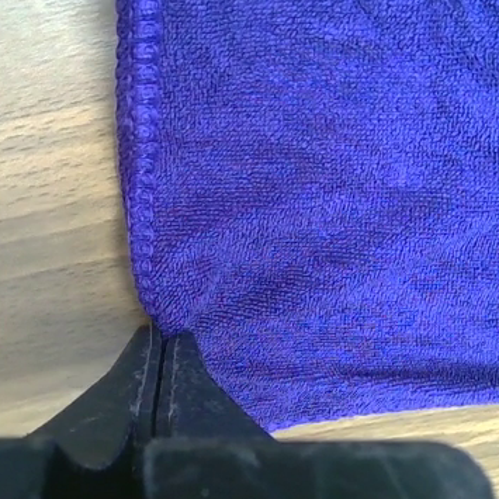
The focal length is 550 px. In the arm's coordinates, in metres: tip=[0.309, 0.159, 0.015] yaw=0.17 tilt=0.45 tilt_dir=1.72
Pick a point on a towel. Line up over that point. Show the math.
Towel: at (395, 172)
Spot straight below the gripper: (166, 334)
Offset right in the image: about 0.055 m
Offset up in the image: about 0.045 m
Image right, in the arm's axes = (cos(yaw), sin(yaw)) = (cos(0.17), sin(0.17)) = (0.986, 0.169)
Image up, in the arm's axes = (-sin(yaw), cos(yaw)) = (-0.169, 0.986)
Move = offset right * image right + offset up * image up = 0.055 * (0.986, 0.169) + 0.045 * (-0.169, 0.986) = (0.047, 0.054) m
New position = tip + move = (0.309, 0.159) + (0.047, 0.054) = (0.356, 0.213) m
Distance to move = sqrt(0.047^2 + 0.054^2) = 0.072 m
Lined up before moving (within 0.02 m)? 0.072 >= 0.02, so no
